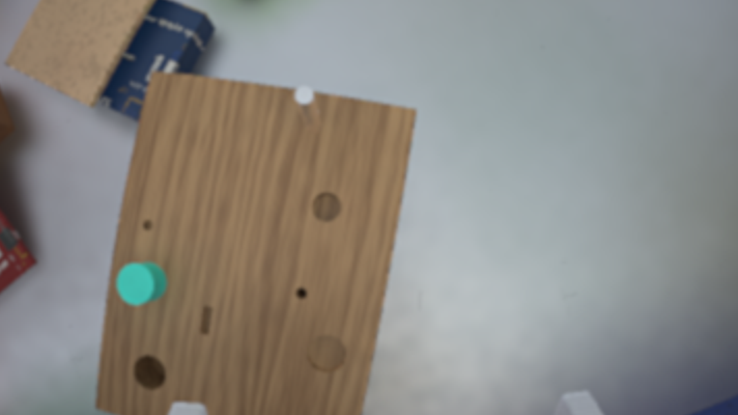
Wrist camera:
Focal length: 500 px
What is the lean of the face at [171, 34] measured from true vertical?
90°
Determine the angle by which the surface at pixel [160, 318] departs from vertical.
90°
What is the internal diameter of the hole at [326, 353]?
1.6 cm
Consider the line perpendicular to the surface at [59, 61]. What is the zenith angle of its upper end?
17°
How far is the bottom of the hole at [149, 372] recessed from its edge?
2.5 cm
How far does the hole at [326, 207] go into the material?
0.8 cm
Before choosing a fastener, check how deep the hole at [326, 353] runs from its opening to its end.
0.5 cm
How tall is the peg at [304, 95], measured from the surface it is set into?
4.4 cm
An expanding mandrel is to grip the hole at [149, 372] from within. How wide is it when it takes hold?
1.6 cm
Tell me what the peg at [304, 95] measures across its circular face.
0.6 cm
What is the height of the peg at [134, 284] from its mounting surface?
1.5 cm
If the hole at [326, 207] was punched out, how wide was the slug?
1.2 cm
